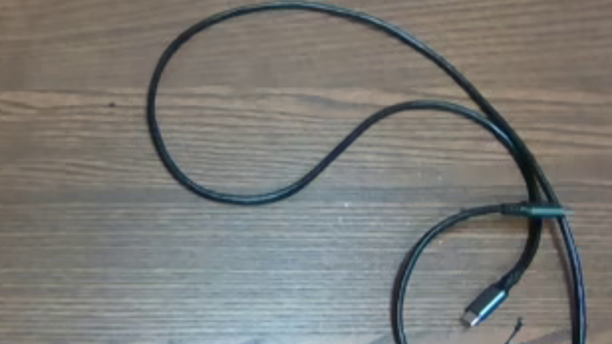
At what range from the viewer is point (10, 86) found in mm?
394

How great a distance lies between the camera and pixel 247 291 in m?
0.370

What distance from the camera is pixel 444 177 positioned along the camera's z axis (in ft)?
1.409

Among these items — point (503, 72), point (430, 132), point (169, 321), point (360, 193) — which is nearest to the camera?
point (169, 321)

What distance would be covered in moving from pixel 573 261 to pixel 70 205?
302 millimetres

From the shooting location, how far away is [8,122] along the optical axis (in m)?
0.382

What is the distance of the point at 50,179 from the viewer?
1.221 feet

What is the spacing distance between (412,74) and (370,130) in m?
0.057

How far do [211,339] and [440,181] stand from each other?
0.176 metres

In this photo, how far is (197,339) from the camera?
13.87 inches

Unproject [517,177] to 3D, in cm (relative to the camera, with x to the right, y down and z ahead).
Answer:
(13.2, 0.4, 44.1)

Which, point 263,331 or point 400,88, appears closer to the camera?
point 263,331

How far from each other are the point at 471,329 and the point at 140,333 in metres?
0.188

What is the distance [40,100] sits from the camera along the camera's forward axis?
394 millimetres

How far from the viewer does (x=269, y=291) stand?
373mm

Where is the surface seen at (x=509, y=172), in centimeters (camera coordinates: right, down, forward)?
(12.8, 0.0, 44.2)

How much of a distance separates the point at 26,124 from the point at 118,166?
6.5 cm

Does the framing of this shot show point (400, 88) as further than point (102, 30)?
Yes

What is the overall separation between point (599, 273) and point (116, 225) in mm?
291

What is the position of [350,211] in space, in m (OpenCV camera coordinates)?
(0.025, 0.024, 0.405)

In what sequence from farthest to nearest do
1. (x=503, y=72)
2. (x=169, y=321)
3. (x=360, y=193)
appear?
(x=503, y=72) > (x=360, y=193) > (x=169, y=321)

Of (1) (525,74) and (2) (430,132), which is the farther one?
(1) (525,74)

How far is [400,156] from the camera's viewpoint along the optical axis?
430mm
